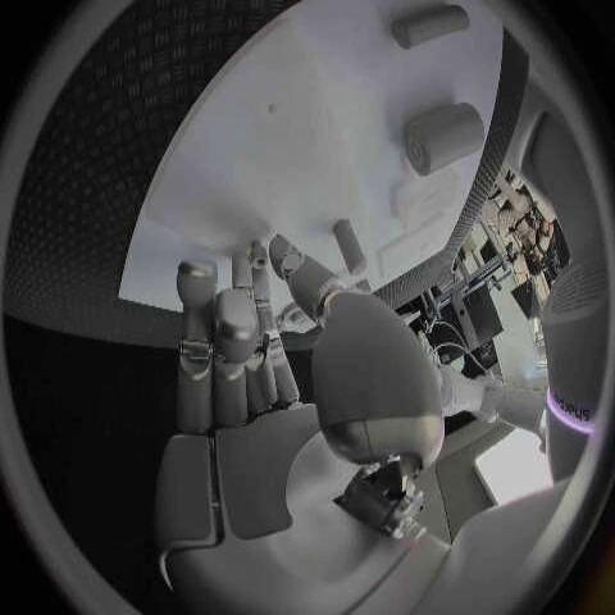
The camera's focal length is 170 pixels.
In terms of depth, which comes first from the camera: the surface at (322, 131) or the short cylinder at (349, 245)?
surface at (322, 131)
Based on this photo, what's the distance between the short cylinder at (349, 245) and the surface at (218, 240) (cm)? Number only.
10.0
How far back from the lens is the surface at (218, 240) (cm)? Number only.
11.5
What's the spatial distance between the surface at (350, 137) and the surface at (342, 177) (cm)? Number only.
2.4
The surface at (350, 137) is it farther from camera than the surface at (342, 177)?
Nope.
camera to the surface at (245, 147) longer than camera to the surface at (226, 246)?
Nope.
How far away does the surface at (173, 256) sit from the point where this was shot (cm)? Number only.
12.0
